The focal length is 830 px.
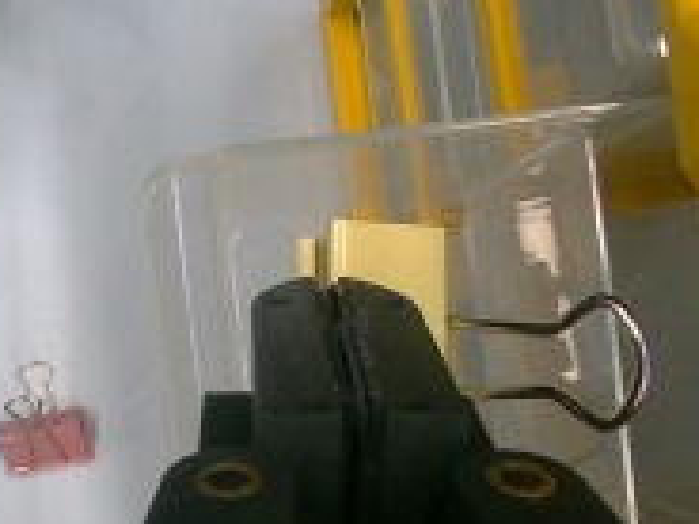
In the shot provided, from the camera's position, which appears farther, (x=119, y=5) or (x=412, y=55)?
(x=119, y=5)

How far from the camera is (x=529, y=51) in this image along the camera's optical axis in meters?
0.23

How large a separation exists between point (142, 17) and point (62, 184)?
9.7 centimetres

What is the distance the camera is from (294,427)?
8.4 centimetres

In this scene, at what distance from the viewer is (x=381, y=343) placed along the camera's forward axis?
10.0cm

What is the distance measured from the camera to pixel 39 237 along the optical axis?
0.41 metres

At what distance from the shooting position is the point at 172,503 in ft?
0.23

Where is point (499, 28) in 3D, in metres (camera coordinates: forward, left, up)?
(0.232, -0.039, 0.062)

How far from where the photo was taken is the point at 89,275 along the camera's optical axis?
415 millimetres

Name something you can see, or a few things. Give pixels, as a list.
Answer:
- gold binder clip [385,263]

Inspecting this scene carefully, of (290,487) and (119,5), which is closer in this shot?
(290,487)

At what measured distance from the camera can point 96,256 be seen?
416 mm

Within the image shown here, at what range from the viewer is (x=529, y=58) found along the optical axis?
0.740 feet

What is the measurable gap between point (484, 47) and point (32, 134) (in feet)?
0.87

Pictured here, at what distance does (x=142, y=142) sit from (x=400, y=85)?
0.529 ft

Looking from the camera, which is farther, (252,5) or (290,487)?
(252,5)

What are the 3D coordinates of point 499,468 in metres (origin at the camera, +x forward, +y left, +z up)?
(0.079, -0.014, -0.020)
